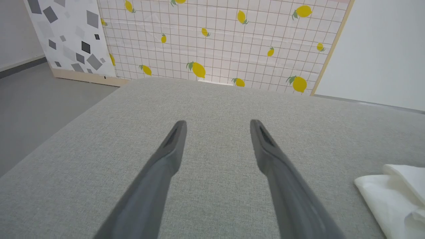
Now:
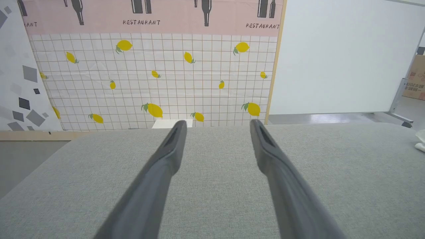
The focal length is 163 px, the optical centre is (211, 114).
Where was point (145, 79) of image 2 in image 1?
[195, 36]
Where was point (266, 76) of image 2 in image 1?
[323, 49]
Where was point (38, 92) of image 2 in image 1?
[98, 38]
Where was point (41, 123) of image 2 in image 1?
[99, 68]
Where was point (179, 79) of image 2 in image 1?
[228, 41]
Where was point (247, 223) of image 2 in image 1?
[295, 169]
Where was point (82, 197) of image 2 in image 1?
[149, 121]
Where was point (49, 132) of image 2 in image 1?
[104, 77]
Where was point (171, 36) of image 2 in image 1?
out of view
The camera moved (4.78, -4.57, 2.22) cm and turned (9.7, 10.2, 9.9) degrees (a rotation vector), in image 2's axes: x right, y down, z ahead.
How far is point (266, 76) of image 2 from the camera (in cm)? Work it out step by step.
Match in image 1: (323, 49)
Lens distortion: small
Corrected for the turn = (323, 49) rotated by (-9.7, -10.2, -9.9) degrees = (272, 70)
Parallax in x = 272 - 266 = 6 px, too small to triangulate
Depth by eye ≈ 91.9 cm
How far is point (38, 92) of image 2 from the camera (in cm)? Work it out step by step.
Match in image 1: (98, 38)
Lens distortion: too large to triangulate
Depth by eye ≈ 85.8 cm
